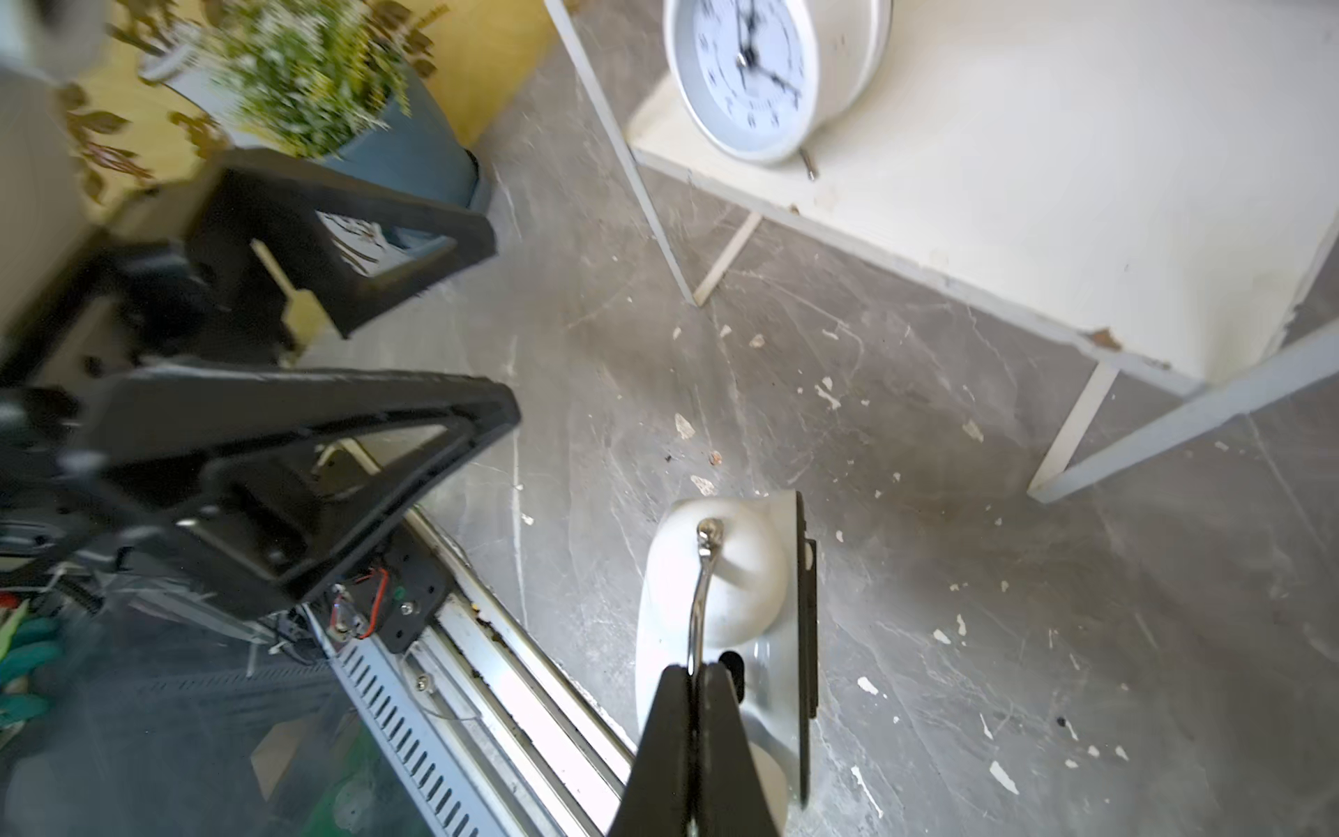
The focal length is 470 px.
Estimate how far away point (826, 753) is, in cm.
28.8
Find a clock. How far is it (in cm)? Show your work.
Position in the image: (774, 65)
Opposite edges: (676, 81), (868, 81)
Apparent size = 868 - 676 = 192 px
True size ≈ 8.9 cm
Distance = focal length * true size / apparent size = 470 * 8.9 / 192 = 21.8 cm
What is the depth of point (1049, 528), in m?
0.293
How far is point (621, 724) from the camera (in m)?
0.322
